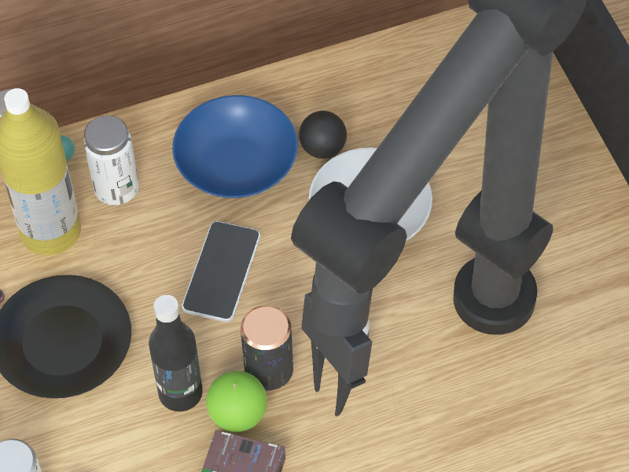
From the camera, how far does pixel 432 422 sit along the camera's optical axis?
2.32 m

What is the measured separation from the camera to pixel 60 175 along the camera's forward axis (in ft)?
7.68

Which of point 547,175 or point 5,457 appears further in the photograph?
point 547,175

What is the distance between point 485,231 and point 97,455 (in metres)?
0.59

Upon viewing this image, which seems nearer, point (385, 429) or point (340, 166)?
point (385, 429)

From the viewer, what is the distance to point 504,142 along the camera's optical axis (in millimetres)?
2038

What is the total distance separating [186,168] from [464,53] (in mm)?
760

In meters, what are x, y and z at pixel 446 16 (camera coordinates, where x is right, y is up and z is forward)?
(0.203, 0.337, 2.692)

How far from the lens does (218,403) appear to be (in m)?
2.27

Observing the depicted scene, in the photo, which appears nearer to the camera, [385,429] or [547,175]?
[385,429]

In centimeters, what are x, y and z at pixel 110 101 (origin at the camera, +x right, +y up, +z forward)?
(-33.6, 22.1, 287.9)

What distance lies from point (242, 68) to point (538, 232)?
33.97 inches

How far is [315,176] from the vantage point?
2488 millimetres

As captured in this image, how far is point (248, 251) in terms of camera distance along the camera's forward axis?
2459 millimetres

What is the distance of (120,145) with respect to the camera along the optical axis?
7.879 ft

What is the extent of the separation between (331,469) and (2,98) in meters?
0.70

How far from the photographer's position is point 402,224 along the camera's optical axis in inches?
97.67
